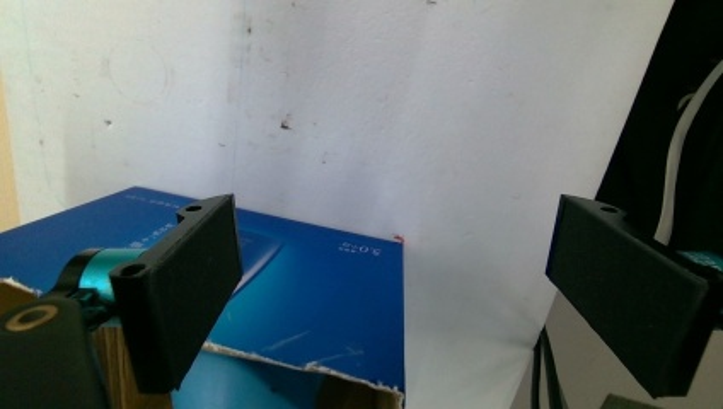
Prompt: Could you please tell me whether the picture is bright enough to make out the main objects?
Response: Yes, it's bright enough

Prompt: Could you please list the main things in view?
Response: Cardboard box, gripper fingers, wall-like panel, cables

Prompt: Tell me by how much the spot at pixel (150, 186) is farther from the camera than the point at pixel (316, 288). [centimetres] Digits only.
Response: 9.9

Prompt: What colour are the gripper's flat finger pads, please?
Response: Black

